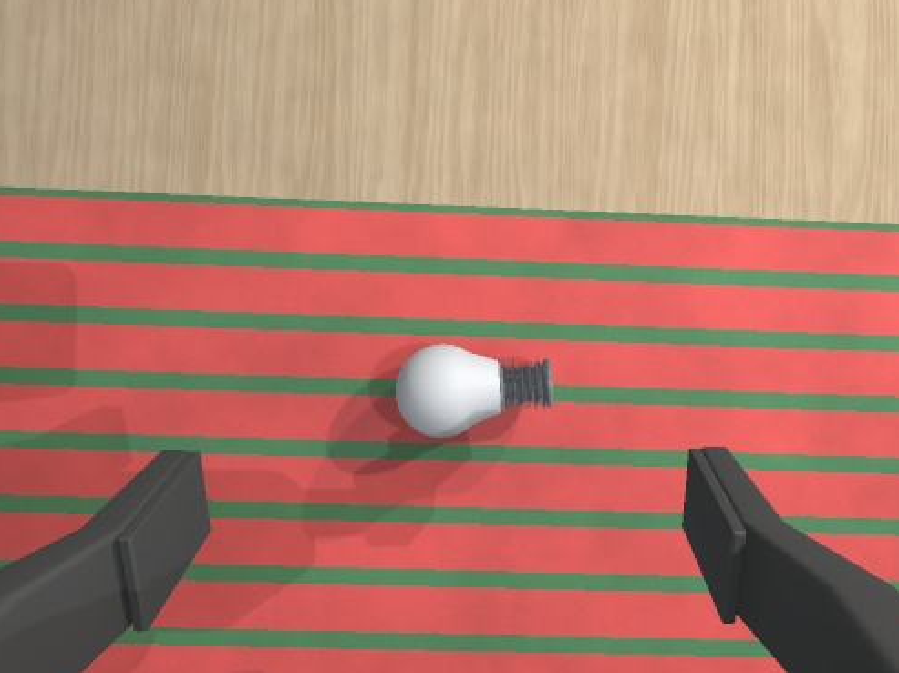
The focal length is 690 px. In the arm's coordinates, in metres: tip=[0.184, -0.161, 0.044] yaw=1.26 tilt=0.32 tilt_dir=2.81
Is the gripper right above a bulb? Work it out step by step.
Bulb: at (465, 389)
Spot straight below the gripper: (463, 425)
Gap right in the picture ≈ 0.000 m
Gap up in the picture ≈ 0.012 m
Picture right, in the arm's axes = (cos(yaw), sin(yaw)) = (cos(1.26), sin(1.26)) = (0.306, 0.952)
Picture up, in the arm's axes = (-sin(yaw), cos(yaw)) = (-0.952, 0.306)
Move = gap right × picture right + gap up × picture up = 0.000 × (0.306, 0.952) + 0.012 × (-0.952, 0.306) = (-0.011, 0.004) m
Goal = tip + move = (0.184, -0.161) + (-0.011, 0.004) = (0.173, -0.157) m
Length of the move = √((-0.011)² + 0.004²) = 0.012 m
Lined up (within 0.02 m)? 0.012 < 0.02, so yes
